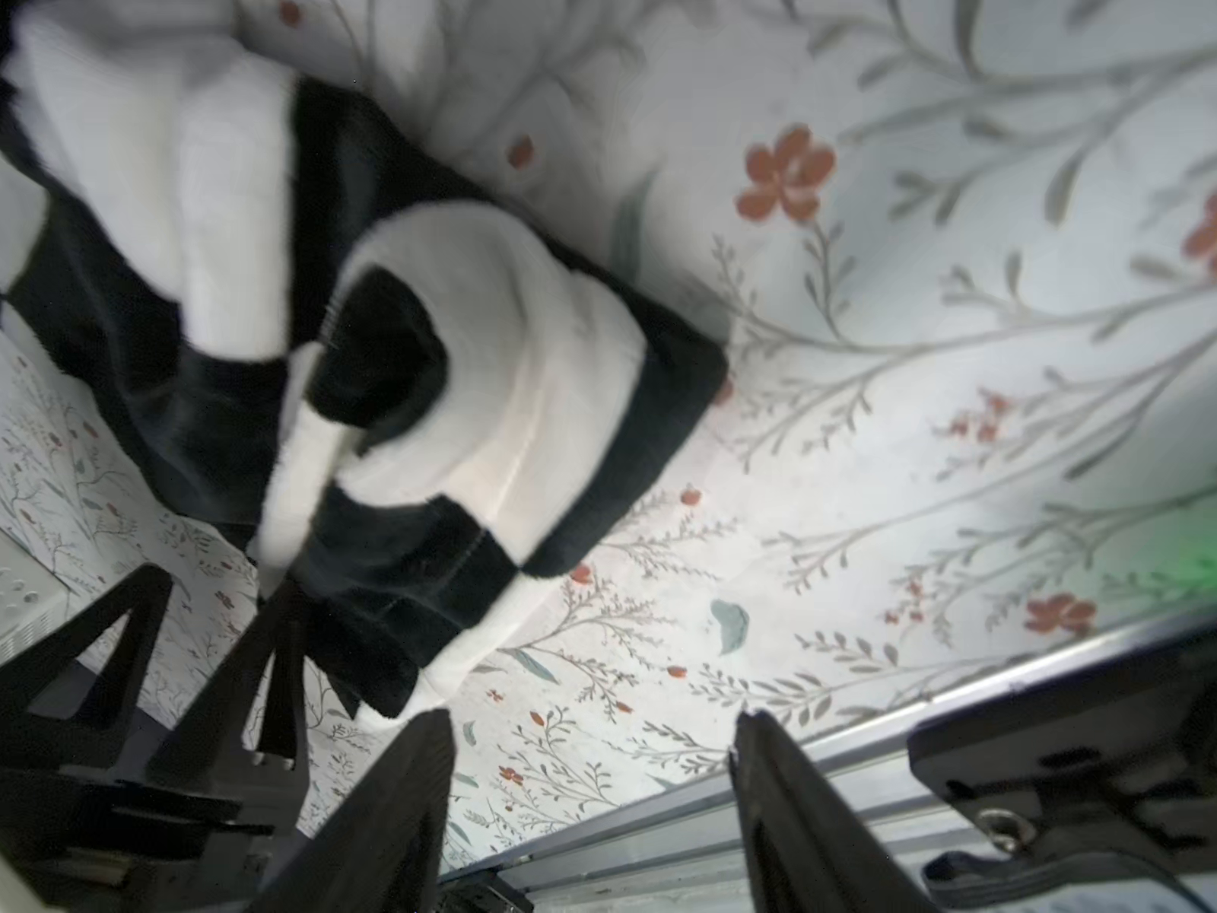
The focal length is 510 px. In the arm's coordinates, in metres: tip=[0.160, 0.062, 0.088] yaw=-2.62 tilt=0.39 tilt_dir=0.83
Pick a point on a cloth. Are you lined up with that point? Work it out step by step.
Cloth: pixel (201, 163)
Going straight down, the gripper lands at: (705, 477)
Gap right in the picture: about -0.124 m
Gap up in the picture: about 0.081 m
Picture right, in the arm's axes = (cos(yaw), sin(yaw)) = (cos(-2.62), sin(-2.62)) = (-0.867, -0.498)
Picture up, in the arm's axes = (-sin(yaw), cos(yaw)) = (0.498, -0.867)
Move = gap right * picture right + gap up * picture up = -0.124 * (-0.867, -0.498) + 0.081 * (0.498, -0.867) = (0.148, -0.008) m
New position = tip + move = (0.160, 0.062) + (0.148, -0.008) = (0.308, 0.054) m
Length of the move = sqrt(0.148^2 + (-0.008)^2) = 0.148 m
Lined up (within 0.02 m)? 0.148 >= 0.02, so no
